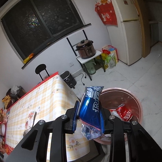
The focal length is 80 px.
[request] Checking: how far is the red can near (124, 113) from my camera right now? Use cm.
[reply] 32.3 centimeters.
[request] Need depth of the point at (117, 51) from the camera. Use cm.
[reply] 139.7 centimeters.
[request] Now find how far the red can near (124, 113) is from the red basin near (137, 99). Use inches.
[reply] 4.6 inches.
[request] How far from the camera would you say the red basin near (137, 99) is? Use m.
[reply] 0.251 meters.
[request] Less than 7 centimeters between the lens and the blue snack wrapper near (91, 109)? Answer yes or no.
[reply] No.
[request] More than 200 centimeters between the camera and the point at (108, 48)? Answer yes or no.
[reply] No.
